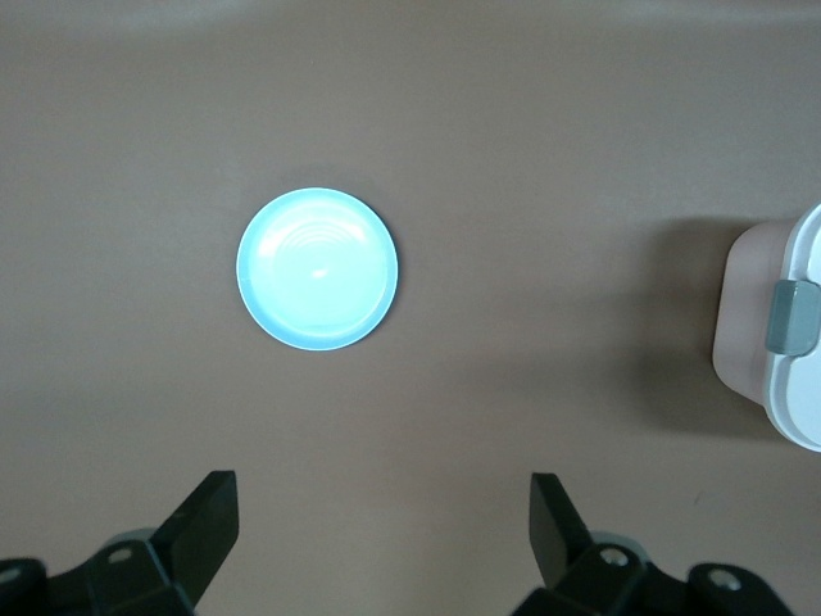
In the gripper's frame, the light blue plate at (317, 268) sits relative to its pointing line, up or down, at 7.7 cm up.
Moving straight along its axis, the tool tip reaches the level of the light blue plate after 42.1 cm.
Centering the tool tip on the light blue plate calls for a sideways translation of 10.3 cm to the left.
